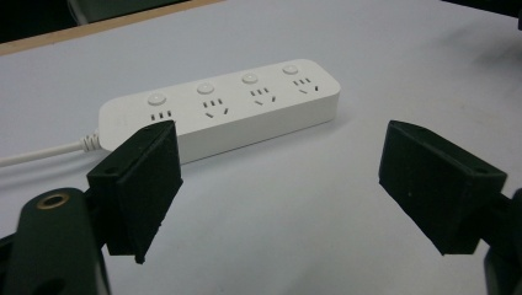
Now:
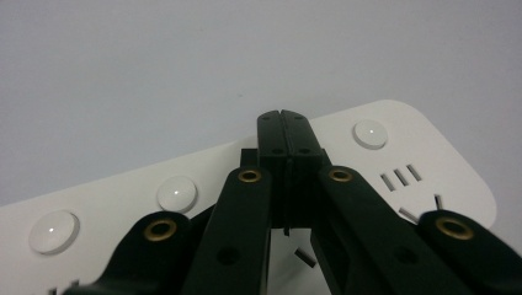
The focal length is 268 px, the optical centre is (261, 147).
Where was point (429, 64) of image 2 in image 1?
[338, 55]
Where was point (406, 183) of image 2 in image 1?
[304, 84]
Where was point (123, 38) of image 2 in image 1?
[161, 50]
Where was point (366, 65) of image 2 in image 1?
[302, 57]
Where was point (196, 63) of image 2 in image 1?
[205, 60]
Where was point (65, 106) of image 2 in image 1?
[134, 80]
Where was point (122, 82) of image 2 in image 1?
[164, 69]
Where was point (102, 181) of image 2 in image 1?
[171, 87]
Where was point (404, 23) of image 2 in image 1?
[327, 38]
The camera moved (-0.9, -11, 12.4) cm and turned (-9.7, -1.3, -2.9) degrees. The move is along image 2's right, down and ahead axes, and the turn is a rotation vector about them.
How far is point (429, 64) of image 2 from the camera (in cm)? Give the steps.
Match in image 1: (338, 55)
Lens distortion: small
Without the rotation = (338, 55) rotated by (9.7, 1.3, 2.9) degrees = (357, 4)
Parallax in x = 357 − 429 = -72 px
Pixels from centre = 357 − 261 = 96 px
Depth = (focal length × move right − pixels from centre × move ahead) ÷ parallax = (268 × (-0.9) − 96 × 12.4) ÷ (-72) = (-241.2 − 1190.4) ÷ (-72) = -1431.6 ÷ (-72) = 19.9 cm
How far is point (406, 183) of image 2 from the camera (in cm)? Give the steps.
Match in image 1: (304, 84)
Lens distortion: small
Without the rotation = (304, 84) rotated by (9.7, 1.3, 2.9) degrees = (317, 36)
Parallax in y = 36 − 183 = -147 px
Pixels from centre = 36 − 147 = -111 px
Depth = (focal length × move down − pixels from centre × move ahead) ÷ parallax = (268 × (-11) − (-111) × 12.4) ÷ (-147) = (-2948 − (-1376.4)) ÷ (-147) = -1571.6 ÷ (-147) = 10.7 cm
